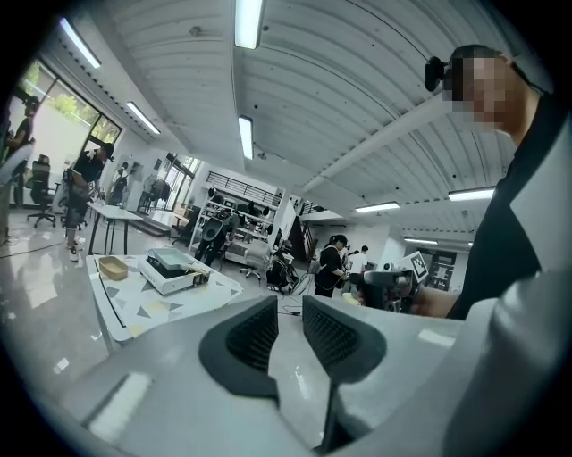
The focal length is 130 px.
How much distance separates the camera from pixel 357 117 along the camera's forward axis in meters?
1.270

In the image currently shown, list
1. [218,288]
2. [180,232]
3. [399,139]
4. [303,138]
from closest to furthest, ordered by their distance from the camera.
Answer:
[218,288] → [399,139] → [303,138] → [180,232]

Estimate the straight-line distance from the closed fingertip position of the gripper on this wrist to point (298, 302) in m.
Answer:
2.807

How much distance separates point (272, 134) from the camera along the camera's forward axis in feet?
6.991

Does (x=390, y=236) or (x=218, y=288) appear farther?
(x=390, y=236)

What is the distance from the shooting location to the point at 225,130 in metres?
2.251

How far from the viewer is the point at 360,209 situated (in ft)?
9.962

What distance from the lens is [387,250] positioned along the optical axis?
4.070m

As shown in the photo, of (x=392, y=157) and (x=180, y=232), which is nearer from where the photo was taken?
(x=392, y=157)

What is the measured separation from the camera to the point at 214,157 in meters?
3.474

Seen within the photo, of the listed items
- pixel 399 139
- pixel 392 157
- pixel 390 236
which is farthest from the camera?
pixel 390 236

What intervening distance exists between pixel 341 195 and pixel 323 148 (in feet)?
6.124

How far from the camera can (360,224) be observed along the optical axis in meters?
4.965

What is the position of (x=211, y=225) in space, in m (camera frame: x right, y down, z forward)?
(-1.382, -0.099, 2.247)

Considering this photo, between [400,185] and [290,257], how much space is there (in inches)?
116.16

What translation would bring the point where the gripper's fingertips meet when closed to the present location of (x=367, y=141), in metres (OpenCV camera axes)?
(1.089, -1.290, 1.394)

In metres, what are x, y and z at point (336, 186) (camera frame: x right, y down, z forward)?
(1.262, -1.171, 3.317)

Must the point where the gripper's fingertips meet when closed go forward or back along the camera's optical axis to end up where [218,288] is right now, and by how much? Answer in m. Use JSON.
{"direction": "forward", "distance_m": 0.619}

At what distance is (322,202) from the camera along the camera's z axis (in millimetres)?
4378

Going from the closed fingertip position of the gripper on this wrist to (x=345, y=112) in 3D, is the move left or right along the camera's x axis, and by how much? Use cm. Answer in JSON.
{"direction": "right", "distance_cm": 69.4}

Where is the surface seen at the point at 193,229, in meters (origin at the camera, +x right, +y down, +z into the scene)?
(-2.455, -0.027, 3.099)

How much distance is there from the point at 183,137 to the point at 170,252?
12.722 feet

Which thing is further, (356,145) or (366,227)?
(366,227)

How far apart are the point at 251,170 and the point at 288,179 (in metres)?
1.148

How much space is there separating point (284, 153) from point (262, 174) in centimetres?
141.7

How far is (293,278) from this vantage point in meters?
2.803

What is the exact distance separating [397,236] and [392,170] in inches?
132.49
